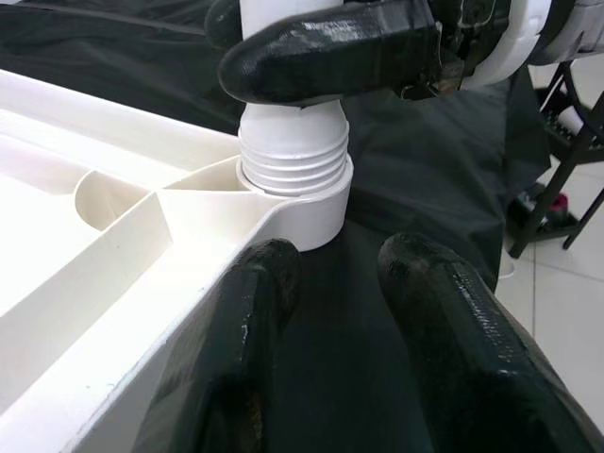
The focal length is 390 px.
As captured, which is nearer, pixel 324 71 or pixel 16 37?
pixel 324 71

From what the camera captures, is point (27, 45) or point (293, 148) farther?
point (27, 45)

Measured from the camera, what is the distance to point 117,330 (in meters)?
0.156

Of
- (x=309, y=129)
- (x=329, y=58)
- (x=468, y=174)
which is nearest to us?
(x=329, y=58)

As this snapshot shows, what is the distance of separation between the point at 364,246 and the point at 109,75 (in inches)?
11.25

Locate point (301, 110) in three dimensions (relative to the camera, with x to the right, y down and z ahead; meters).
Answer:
(-0.003, -0.045, 0.150)

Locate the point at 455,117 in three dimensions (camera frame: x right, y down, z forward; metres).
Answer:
(0.121, -0.090, 0.322)

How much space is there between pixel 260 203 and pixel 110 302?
0.077 metres

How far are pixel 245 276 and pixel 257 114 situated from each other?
9.9 centimetres

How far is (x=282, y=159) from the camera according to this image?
16.2 cm

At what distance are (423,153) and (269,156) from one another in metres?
0.159

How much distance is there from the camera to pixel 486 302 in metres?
0.067

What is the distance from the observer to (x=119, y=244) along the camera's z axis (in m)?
0.163

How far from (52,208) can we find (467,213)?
0.241 metres

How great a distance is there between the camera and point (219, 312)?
0.214ft

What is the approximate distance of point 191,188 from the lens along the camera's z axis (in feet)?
0.618

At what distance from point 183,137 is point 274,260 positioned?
14.5 centimetres

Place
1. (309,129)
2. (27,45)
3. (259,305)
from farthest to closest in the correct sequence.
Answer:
(27,45) → (309,129) → (259,305)

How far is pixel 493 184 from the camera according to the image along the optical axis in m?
0.262

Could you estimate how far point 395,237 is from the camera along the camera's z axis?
0.099 meters

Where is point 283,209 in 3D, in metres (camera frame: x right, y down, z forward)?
(-0.011, -0.007, 0.167)

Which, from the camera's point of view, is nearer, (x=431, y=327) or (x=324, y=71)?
(x=431, y=327)

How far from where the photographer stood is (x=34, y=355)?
0.461 ft
